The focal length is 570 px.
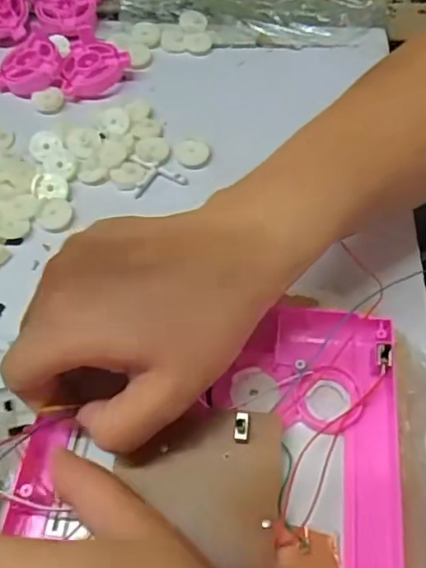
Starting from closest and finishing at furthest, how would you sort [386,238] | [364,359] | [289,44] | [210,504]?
1. [210,504]
2. [364,359]
3. [386,238]
4. [289,44]

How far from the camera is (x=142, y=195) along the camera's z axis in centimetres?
38.0

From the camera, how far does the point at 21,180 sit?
375mm

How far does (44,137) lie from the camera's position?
39.7 centimetres

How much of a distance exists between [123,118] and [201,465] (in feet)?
0.84

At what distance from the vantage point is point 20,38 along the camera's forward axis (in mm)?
454

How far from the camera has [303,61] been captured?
461mm

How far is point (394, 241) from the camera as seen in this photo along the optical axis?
1.058 ft

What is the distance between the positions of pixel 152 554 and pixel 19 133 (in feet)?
1.04

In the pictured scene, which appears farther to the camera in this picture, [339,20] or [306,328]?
[339,20]

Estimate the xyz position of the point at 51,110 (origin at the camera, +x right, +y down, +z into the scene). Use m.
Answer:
(-0.121, -0.130, 0.420)

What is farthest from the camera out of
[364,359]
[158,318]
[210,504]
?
[364,359]

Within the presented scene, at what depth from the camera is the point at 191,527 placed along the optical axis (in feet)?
0.78

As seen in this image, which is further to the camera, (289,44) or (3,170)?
(289,44)

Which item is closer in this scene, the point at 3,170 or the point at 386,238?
the point at 386,238

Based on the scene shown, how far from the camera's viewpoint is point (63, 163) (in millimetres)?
384

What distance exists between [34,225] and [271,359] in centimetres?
18.2

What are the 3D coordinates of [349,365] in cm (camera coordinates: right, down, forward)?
(6.5, 3.9, 27.4)

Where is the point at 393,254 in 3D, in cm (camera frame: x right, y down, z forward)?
(10.3, -1.7, 32.7)

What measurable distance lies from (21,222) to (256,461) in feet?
0.70

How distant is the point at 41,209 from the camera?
36.7 centimetres

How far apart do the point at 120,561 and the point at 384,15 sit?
47.3 centimetres

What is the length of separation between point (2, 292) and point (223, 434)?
0.17 metres
